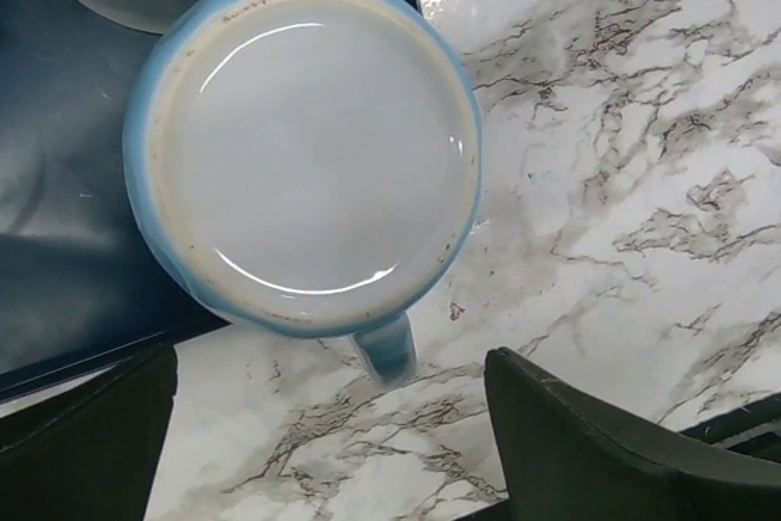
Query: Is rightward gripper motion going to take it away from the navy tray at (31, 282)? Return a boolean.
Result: true
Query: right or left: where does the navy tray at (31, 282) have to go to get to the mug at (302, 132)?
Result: right
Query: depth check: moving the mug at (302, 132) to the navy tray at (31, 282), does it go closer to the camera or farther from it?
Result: farther
